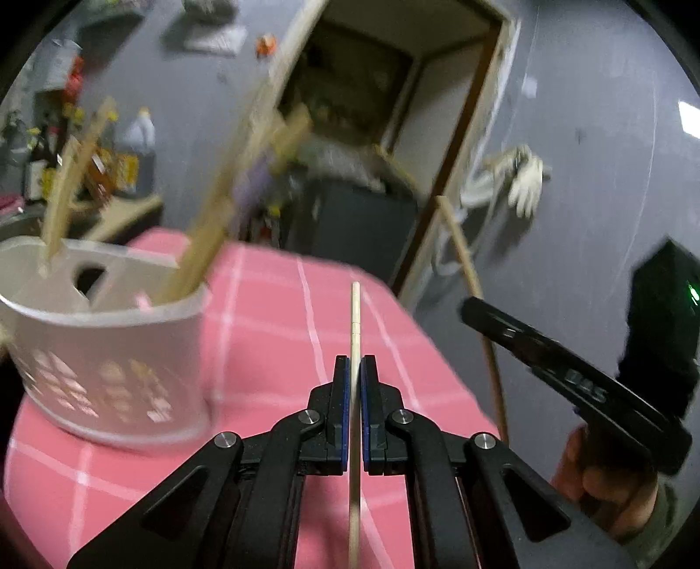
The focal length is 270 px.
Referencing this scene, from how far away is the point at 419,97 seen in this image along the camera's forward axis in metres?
1.454

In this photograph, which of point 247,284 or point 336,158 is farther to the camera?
point 336,158

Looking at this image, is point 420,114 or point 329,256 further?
point 420,114

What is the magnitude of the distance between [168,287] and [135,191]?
0.654 metres

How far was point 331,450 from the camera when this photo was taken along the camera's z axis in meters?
0.068

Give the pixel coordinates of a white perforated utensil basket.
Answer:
[110, 351]

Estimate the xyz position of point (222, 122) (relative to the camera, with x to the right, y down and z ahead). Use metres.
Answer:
(-0.360, -0.481, 0.572)

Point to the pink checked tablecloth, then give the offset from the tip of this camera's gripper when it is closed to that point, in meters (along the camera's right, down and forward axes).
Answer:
(271, 332), offset (-0.092, 0.008, 0.169)

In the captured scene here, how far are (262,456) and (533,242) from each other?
0.889m

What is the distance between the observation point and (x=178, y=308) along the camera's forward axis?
0.362ft

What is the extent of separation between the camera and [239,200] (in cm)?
12.6

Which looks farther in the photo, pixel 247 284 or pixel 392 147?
pixel 392 147

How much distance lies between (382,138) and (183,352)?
209.0 centimetres

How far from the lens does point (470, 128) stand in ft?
2.613

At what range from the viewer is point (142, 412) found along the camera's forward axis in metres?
0.122

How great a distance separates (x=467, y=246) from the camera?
93.8 cm

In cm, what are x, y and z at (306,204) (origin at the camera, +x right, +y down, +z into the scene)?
(-24.6, -49.1, 137.7)

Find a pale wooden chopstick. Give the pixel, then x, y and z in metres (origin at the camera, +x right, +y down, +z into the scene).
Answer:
(356, 315), at (0.002, 0.011, 0.141)

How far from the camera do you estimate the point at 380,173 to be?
123.8cm

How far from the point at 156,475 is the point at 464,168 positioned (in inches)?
42.84
